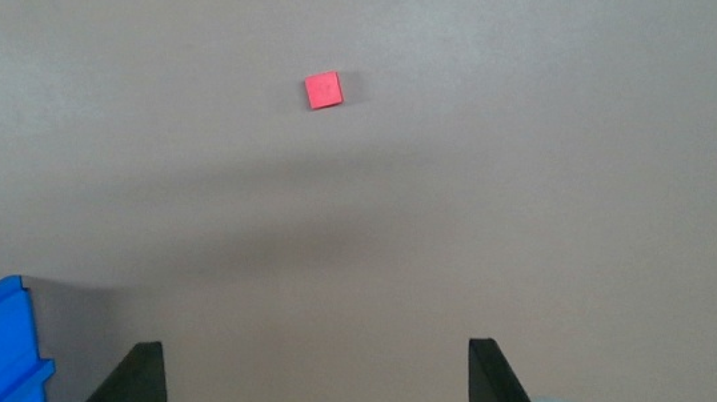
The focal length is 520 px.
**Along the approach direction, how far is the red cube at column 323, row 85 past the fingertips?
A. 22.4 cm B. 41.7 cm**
B

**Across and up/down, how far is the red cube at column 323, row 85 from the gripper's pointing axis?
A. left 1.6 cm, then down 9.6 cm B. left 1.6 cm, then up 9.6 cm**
B

